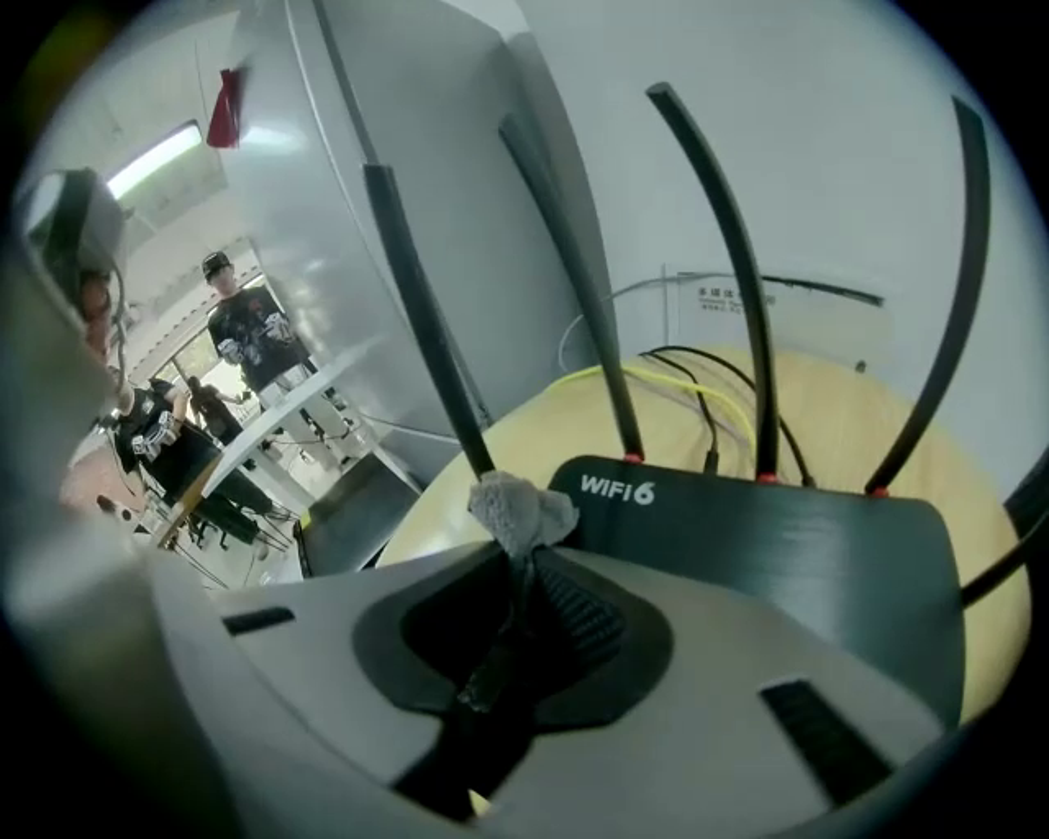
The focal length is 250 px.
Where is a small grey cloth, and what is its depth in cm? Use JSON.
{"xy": [526, 517], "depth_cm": 10.1}
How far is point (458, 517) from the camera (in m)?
0.201
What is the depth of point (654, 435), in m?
0.205
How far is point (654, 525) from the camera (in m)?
0.106
